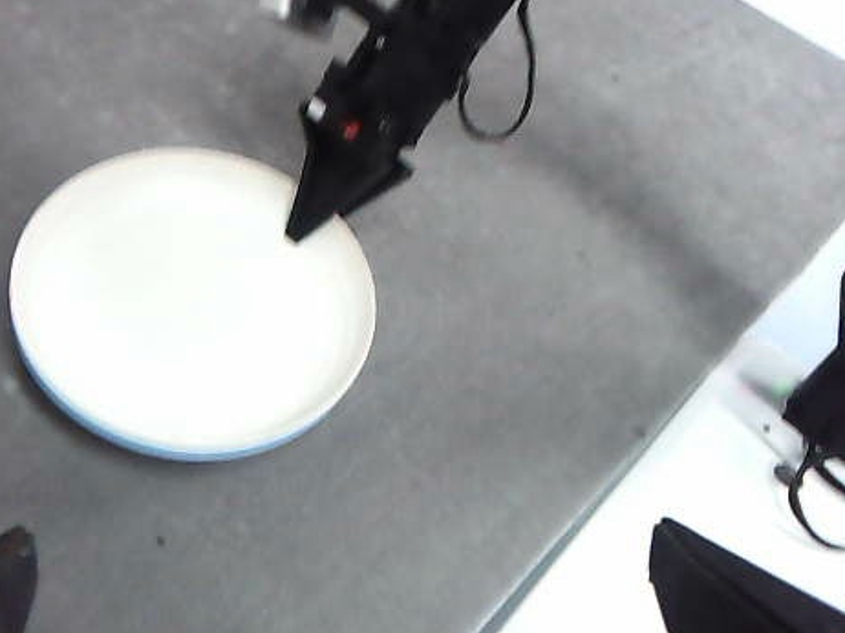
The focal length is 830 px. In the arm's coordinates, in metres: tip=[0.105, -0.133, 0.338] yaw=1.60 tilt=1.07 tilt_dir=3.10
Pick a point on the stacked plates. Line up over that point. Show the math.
Stacked plates: pixel (185, 300)
Going straight down, the gripper lands: below the image
Offset right in the image: about -0.066 m
Offset up in the image: about 0.302 m
Image right, in the arm's axes = (cos(yaw), sin(yaw)) = (cos(1.60), sin(1.60)) = (-0.029, 1.000)
Image up, in the arm's axes = (-sin(yaw), cos(yaw)) = (-1.000, -0.029)
Move = offset right * image right + offset up * image up = -0.066 * (-0.029, 1.000) + 0.302 * (-1.000, -0.029) = (-0.300, -0.075) m
New position = tip + move = (0.105, -0.133) + (-0.300, -0.075) = (-0.195, -0.208) m
Length of the move = sqrt((-0.300)^2 + (-0.075)^2) = 0.309 m
Lined up before the move (within 0.02 m)? 0.309 >= 0.02, so no
